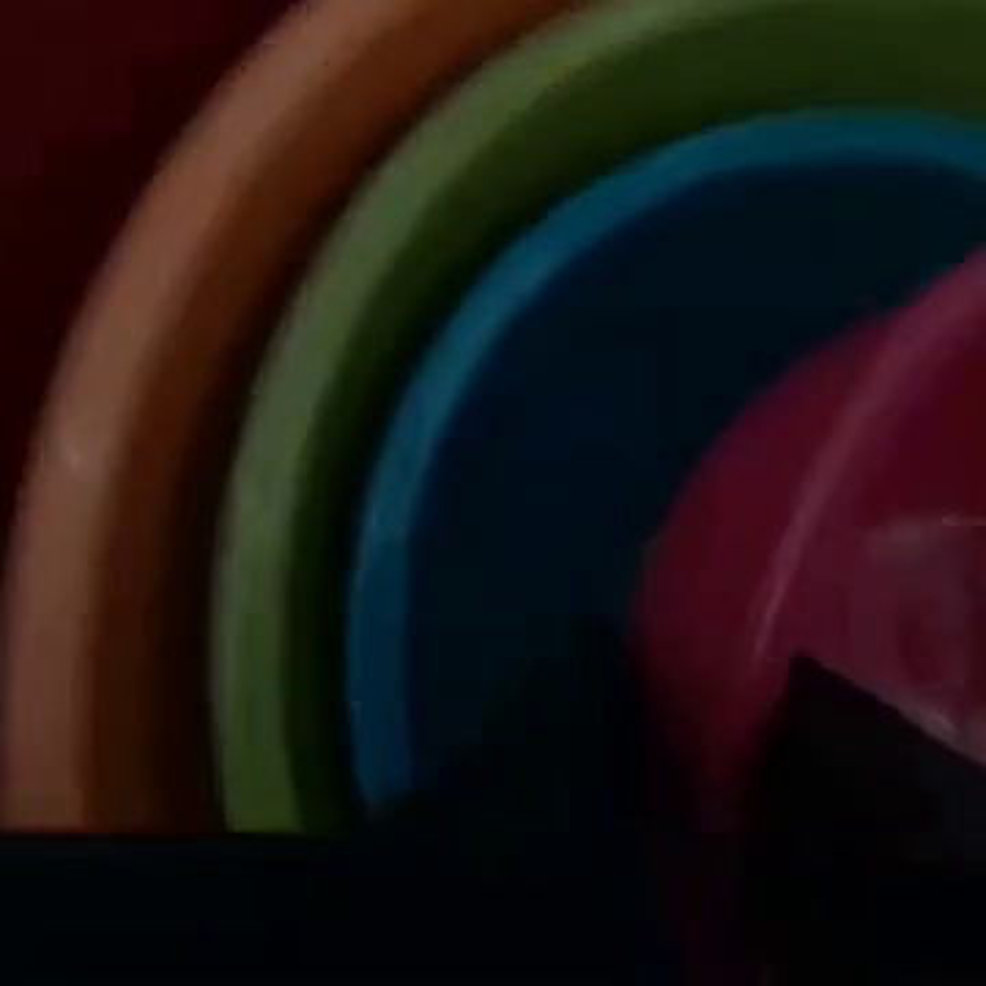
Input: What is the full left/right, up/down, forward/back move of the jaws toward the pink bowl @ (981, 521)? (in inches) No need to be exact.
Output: To bring the fingertips to the pink bowl @ (981, 521), the gripper must move 2 inches to the right, 0 inches up and 1 inch forward.
